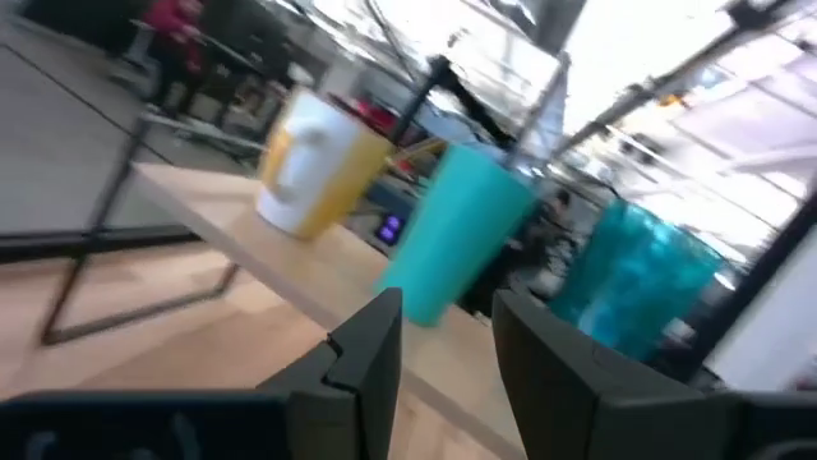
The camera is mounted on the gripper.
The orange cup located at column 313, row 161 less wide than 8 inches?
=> yep
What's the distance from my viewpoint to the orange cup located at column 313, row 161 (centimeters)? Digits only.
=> 30.3
